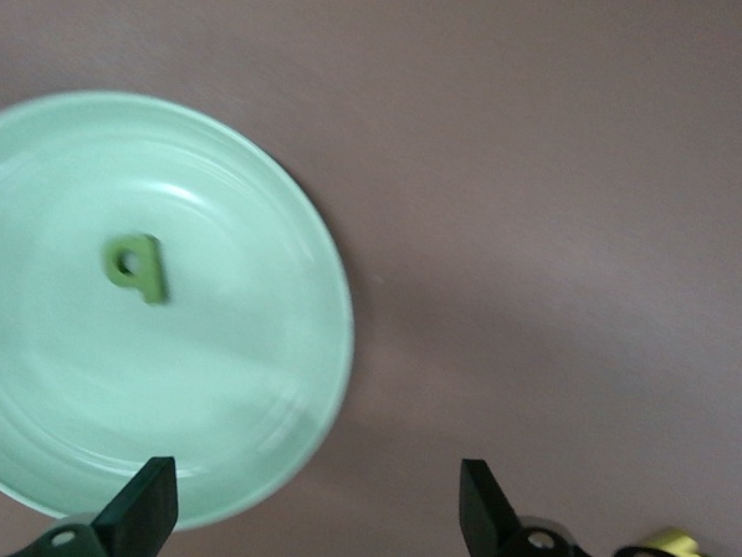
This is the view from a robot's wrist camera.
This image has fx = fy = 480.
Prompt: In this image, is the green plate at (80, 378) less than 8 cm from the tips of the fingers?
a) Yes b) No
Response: b

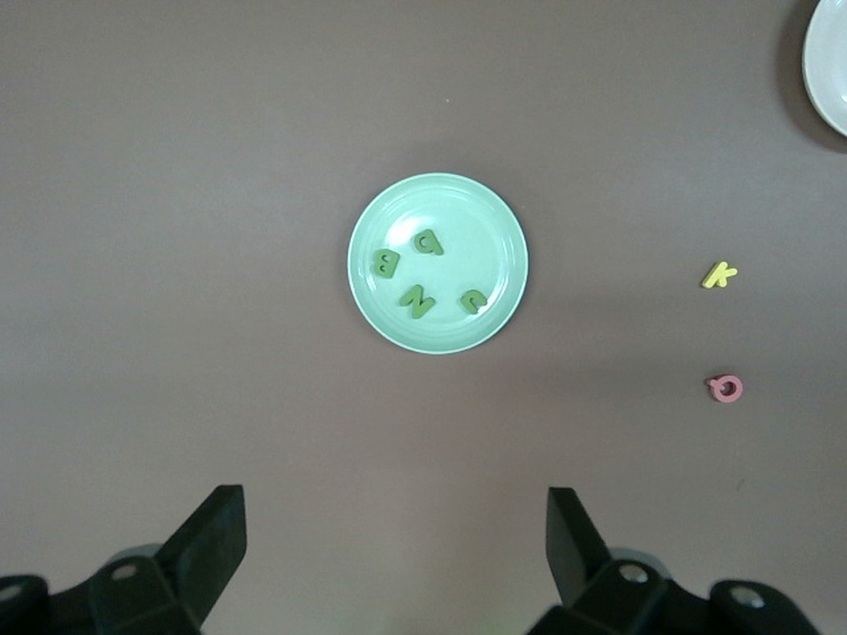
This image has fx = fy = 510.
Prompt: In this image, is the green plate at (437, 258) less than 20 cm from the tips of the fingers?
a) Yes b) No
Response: b

